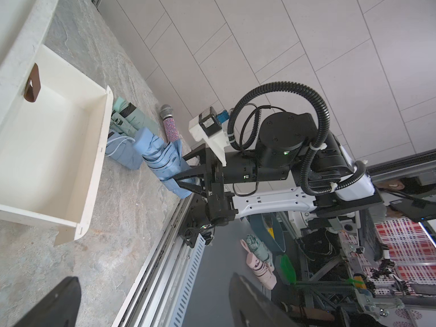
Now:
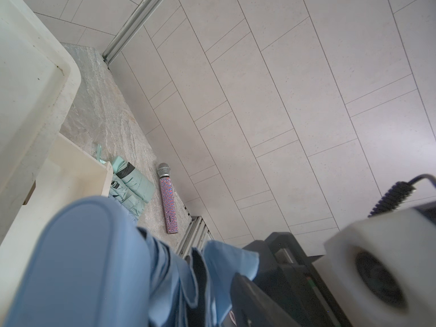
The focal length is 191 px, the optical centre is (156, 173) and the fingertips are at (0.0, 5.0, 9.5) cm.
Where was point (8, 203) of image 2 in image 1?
[16, 62]
